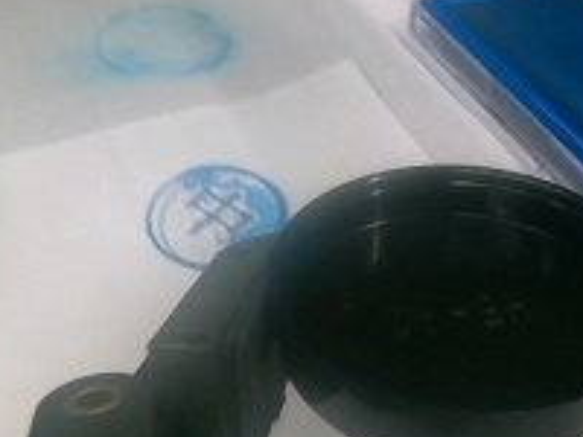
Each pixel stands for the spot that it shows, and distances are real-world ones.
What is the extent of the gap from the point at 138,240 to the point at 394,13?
148 millimetres

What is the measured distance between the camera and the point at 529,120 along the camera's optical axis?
20.9 centimetres

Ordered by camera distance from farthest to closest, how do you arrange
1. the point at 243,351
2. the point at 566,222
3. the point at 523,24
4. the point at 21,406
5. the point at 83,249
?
1. the point at 523,24
2. the point at 83,249
3. the point at 21,406
4. the point at 566,222
5. the point at 243,351

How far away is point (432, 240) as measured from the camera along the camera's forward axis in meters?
0.11

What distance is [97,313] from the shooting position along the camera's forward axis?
17.3 centimetres

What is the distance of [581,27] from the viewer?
0.24m

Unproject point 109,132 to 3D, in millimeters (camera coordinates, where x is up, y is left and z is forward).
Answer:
(27, 57, 218)

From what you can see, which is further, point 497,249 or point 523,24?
point 523,24

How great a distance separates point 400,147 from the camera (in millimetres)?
214

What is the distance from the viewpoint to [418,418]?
2.77 inches

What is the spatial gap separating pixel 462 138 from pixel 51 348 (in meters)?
0.14

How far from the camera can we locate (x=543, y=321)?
9.2 centimetres

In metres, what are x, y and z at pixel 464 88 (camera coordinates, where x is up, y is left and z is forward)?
(0.048, -0.065, 0.233)

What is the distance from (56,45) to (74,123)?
0.04m

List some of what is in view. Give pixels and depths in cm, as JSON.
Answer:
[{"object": "round black cap", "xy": [462, 310], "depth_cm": 9.6}]

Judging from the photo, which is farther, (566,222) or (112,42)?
(112,42)

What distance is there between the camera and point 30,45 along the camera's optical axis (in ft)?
0.81

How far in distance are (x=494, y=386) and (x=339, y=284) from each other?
0.03 meters
